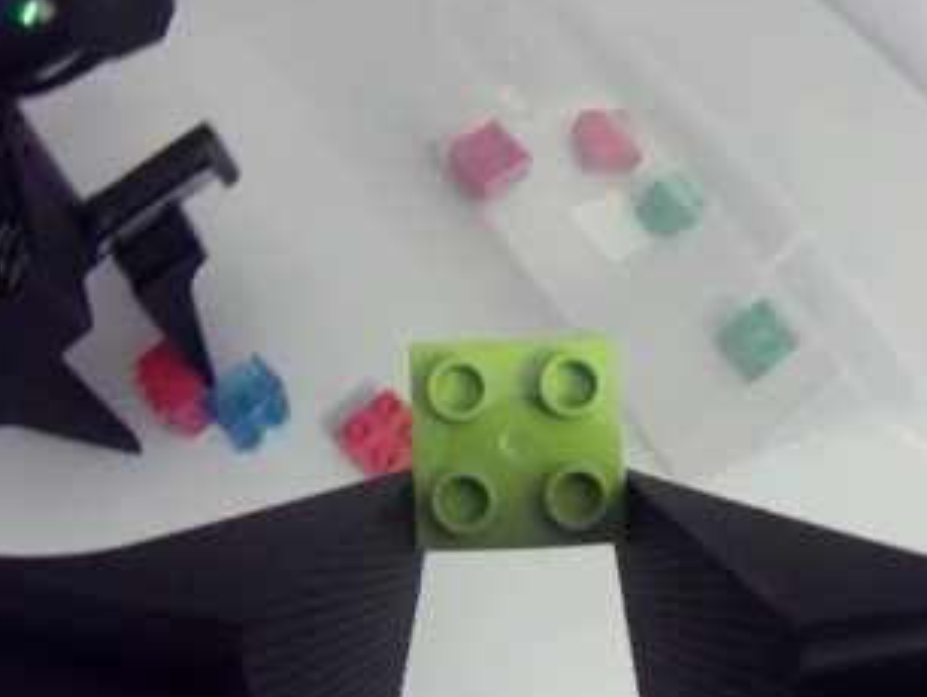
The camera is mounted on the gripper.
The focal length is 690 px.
From the camera's spot, on which side of the green brick at x=513, y=398 should I tell someone to look for the red square plastic duplo brick at x=371, y=434, left or right?
Left
When the translucent blue brick at x=249, y=398 is dragged toward the photo's centre, which side of it leads, right or left?
Right
Which way should a virtual pan shift the view, left or right, so that the translucent blue brick at x=249, y=398 drifts toward the centre?
Left
Hauling the green brick at x=513, y=398 over to the red square plastic duplo brick at x=371, y=434, which side of the green brick at x=513, y=398 is the leading side, right or left?
Left
